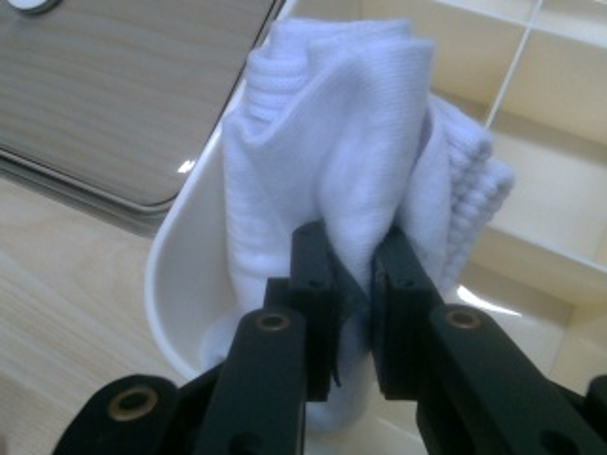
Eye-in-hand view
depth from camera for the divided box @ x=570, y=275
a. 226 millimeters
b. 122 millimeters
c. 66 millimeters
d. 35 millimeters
b
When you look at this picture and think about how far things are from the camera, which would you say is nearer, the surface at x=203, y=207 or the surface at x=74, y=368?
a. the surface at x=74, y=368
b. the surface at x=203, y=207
b
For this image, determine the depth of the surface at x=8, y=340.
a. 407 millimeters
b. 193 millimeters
b
